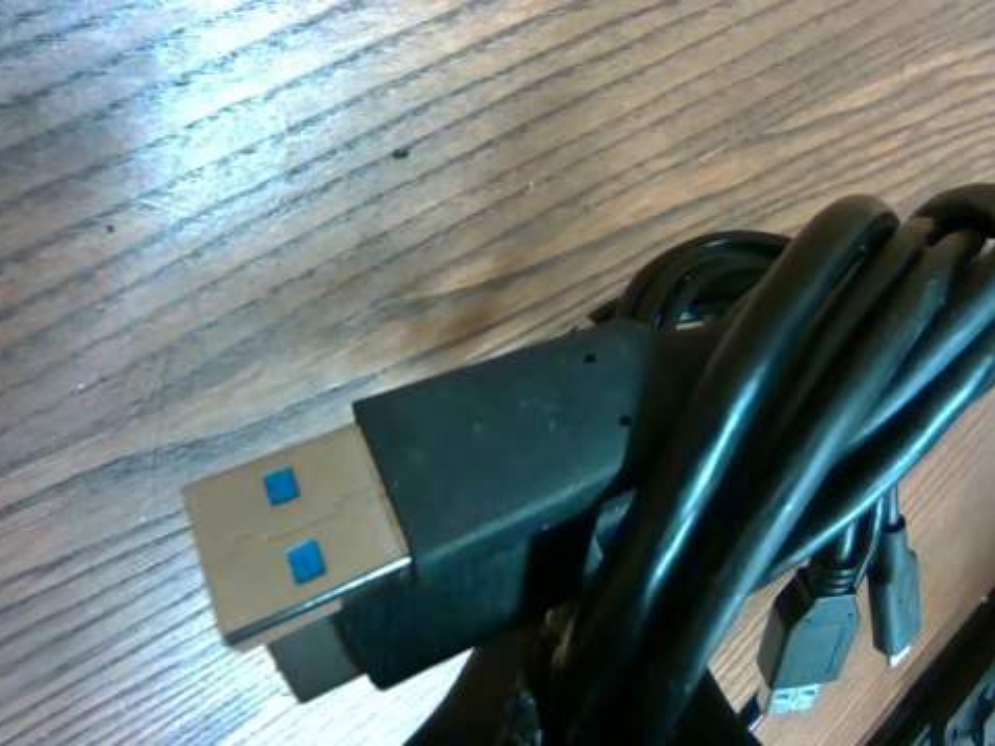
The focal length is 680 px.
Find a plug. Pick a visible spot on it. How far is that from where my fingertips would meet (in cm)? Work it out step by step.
Where the fingertips would meet: pixel (594, 612), depth ≈ 9.5 cm
Plug: pixel (293, 517), depth ≈ 7.1 cm
Forward = object depth - fingertip depth = 7.1 - 9.5 = -2.4 cm
Right of the fingertips ≈ -3.2 cm
Down from the fingertips ≈ -1.9 cm
Straight-line distance = sqrt(forward^2 + right^2 + down^2) = sqrt((-2.4)^2 + (-3.2)^2 + (-1.9)^2) = 4.4 cm
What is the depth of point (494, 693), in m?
0.062
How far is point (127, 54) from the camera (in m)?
0.123
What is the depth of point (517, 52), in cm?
16.8
